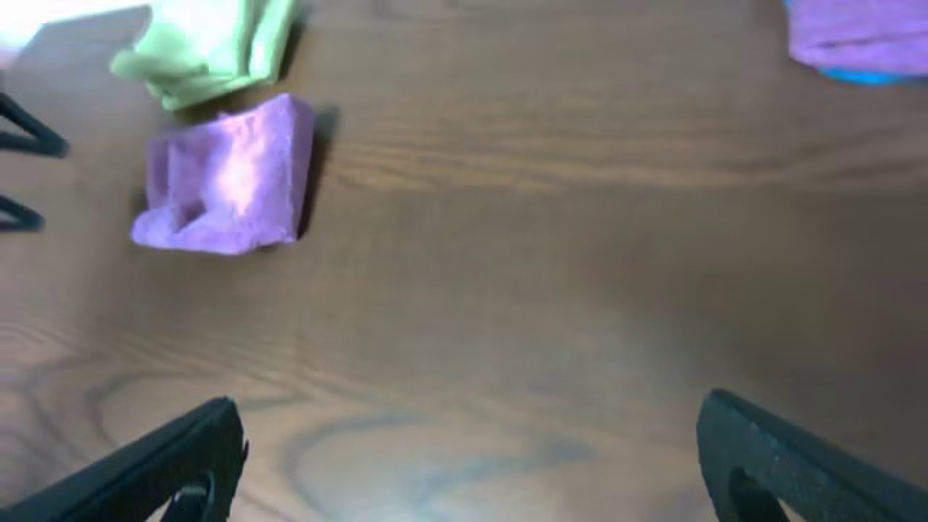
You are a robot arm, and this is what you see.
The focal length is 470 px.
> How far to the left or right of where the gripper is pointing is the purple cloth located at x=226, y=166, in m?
left: 0.215
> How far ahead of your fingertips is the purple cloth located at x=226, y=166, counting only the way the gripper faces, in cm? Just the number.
35.1
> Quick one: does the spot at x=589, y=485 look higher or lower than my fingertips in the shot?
lower
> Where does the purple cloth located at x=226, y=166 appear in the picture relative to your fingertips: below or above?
above
